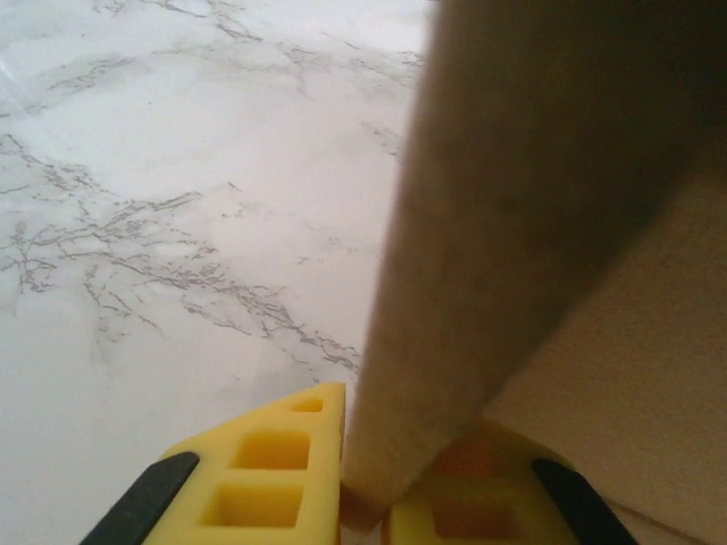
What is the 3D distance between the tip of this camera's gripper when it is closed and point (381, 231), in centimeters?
11.1

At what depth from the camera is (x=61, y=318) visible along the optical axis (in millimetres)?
173

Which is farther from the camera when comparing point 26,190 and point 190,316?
point 26,190

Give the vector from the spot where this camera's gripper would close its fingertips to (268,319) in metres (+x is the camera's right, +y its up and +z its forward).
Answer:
(-0.038, 0.010, 0.080)

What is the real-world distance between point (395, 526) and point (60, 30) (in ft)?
1.024

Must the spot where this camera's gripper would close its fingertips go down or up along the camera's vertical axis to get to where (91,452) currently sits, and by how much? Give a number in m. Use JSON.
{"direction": "down", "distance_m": 0.033}

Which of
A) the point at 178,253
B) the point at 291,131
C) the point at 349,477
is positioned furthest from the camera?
the point at 291,131

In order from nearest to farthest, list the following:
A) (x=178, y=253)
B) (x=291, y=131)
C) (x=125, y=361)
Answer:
(x=125, y=361), (x=178, y=253), (x=291, y=131)

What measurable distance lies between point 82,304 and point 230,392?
71mm

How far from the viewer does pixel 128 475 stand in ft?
0.488

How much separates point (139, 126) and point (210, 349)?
125 millimetres

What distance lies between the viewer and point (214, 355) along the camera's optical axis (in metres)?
0.168

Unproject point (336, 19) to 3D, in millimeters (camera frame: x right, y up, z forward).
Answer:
(-15, 148, 261)

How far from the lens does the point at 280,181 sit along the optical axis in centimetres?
20.6

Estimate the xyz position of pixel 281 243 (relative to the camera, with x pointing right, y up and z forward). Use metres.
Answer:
(-0.035, 0.012, 0.191)

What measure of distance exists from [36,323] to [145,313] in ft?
0.137

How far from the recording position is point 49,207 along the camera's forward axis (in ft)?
0.642

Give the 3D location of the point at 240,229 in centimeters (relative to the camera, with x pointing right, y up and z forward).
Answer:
(-5.3, 1.8, 19.3)

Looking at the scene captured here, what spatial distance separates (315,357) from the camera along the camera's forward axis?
6.66 inches

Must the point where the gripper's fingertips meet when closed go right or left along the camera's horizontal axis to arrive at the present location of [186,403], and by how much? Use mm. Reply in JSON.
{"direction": "left", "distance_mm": 64}

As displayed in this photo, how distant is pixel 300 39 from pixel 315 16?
0.023 meters

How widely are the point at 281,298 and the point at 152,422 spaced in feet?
0.211

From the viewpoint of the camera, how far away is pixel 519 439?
2.73 inches

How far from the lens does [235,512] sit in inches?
2.41

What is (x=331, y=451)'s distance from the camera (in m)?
0.066

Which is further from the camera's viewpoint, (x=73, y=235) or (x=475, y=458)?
(x=73, y=235)

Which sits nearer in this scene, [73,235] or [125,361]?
[125,361]
